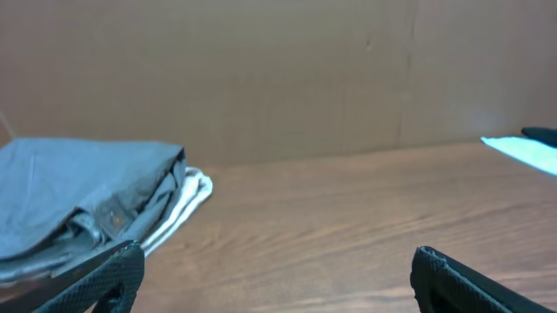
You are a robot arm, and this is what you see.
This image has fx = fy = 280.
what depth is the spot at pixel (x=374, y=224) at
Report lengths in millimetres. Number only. 421
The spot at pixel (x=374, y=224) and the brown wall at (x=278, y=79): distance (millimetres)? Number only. 328
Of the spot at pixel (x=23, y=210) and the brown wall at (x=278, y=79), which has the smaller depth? spot at pixel (x=23, y=210)
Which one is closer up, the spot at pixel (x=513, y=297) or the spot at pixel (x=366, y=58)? spot at pixel (x=513, y=297)
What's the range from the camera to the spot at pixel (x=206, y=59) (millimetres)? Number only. 530
